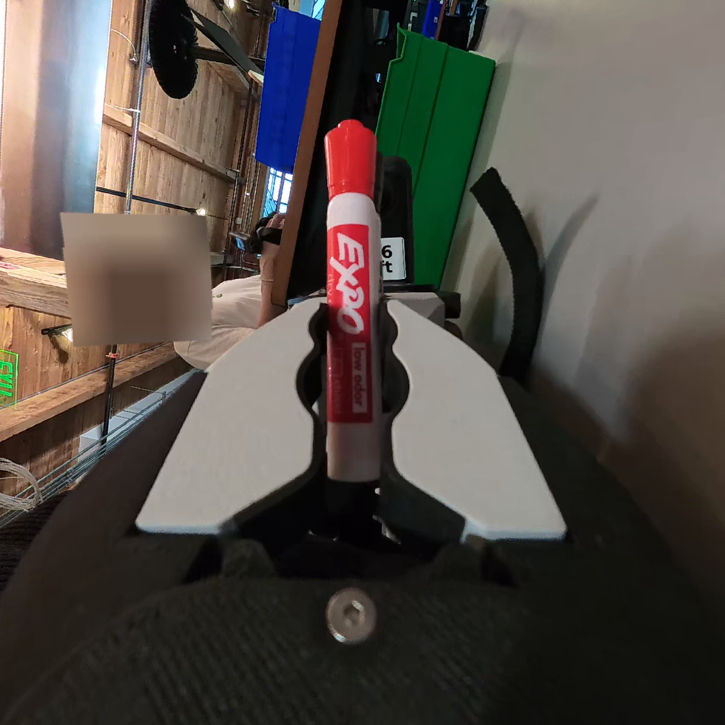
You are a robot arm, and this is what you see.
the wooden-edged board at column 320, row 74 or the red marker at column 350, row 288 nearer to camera The red marker.
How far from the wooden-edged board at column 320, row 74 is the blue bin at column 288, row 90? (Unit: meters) 0.093 m.
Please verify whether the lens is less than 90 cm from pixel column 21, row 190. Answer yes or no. No.
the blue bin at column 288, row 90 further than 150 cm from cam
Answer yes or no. No.
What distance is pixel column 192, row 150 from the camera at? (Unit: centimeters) 451.6 cm.
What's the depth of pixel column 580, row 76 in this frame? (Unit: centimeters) 17.9 cm.
